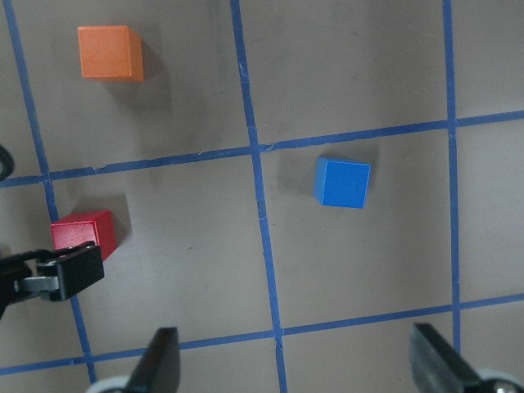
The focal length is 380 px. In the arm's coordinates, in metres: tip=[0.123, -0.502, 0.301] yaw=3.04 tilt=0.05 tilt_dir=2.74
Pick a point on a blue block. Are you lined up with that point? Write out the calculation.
Blue block: at (342, 179)
Going straight down, the gripper lands at: (262, 212)
Error right in the picture ≈ 0.085 m
Error up in the picture ≈ 0.042 m
Picture right, in the arm's axes = (cos(yaw), sin(yaw)) = (cos(3.04), sin(3.04)) = (-0.995, 0.101)
Picture up, in the arm's axes = (-sin(yaw), cos(yaw)) = (-0.101, -0.995)
Move = error right * picture right + error up * picture up = 0.085 * (-0.995, 0.101) + 0.042 * (-0.101, -0.995) = (-0.089, -0.033) m
Target = tip + move = (0.123, -0.502) + (-0.089, -0.033) = (0.034, -0.535) m
Length of the move = sqrt((-0.089)^2 + (-0.033)^2) = 0.095 m
Lined up (within 0.02 m)? 0.095 >= 0.02, so no
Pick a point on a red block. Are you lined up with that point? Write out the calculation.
Red block: at (77, 228)
Going straight down, the gripper lands at: (262, 212)
Error right in the picture ≈ -0.200 m
Error up in the picture ≈ -0.002 m
Picture right, in the arm's axes = (cos(yaw), sin(yaw)) = (cos(3.04), sin(3.04)) = (-0.995, 0.101)
Picture up, in the arm's axes = (-sin(yaw), cos(yaw)) = (-0.101, -0.995)
Move = error right * picture right + error up * picture up = -0.200 * (-0.995, 0.101) + (-0.002) * (-0.101, -0.995) = (0.199, -0.018) m
Target = tip + move = (0.123, -0.502) + (0.199, -0.018) = (0.322, -0.520) m
Length of the move = sqrt(0.199^2 + (-0.018)^2) = 0.200 m
Lined up (within 0.02 m)? 0.200 >= 0.02, so no
